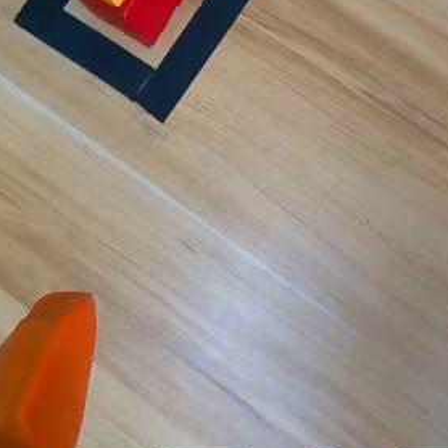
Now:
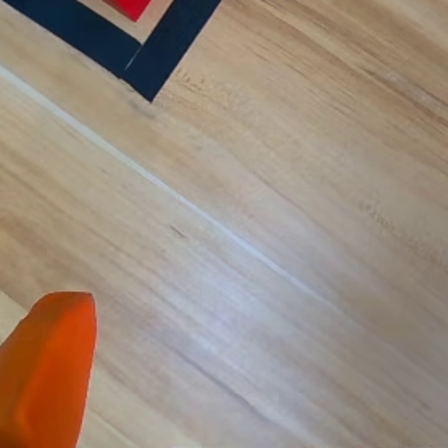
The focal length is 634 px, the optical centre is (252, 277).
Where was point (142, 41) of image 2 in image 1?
[155, 66]
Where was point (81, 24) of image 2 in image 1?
[97, 52]
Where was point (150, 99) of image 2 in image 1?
[162, 120]
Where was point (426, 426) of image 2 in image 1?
[425, 431]
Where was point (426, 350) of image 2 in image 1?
[424, 358]
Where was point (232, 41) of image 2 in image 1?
[239, 66]
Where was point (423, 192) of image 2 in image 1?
[419, 207]
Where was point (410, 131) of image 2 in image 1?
[407, 150]
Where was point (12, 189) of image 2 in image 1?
[30, 205]
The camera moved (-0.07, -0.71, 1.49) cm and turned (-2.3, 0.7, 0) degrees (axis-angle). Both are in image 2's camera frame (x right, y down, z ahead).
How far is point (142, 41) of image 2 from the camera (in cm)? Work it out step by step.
Match in image 1: (155, 66)
Lens distortion: small
Without the rotation = (155, 66) rotated by (2.3, -0.7, 0) degrees = (146, 37)
Parallax in x = 146 - 142 = 4 px, too small to triangulate
Depth by eye ≈ 30.2 cm
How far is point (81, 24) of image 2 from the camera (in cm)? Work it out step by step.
Match in image 1: (97, 52)
Lens distortion: small
Without the rotation = (97, 52) rotated by (2.3, -0.7, 0) degrees = (86, 22)
Parallax in x = 86 - 81 = 5 px, too small to triangulate
Depth by eye ≈ 30.6 cm
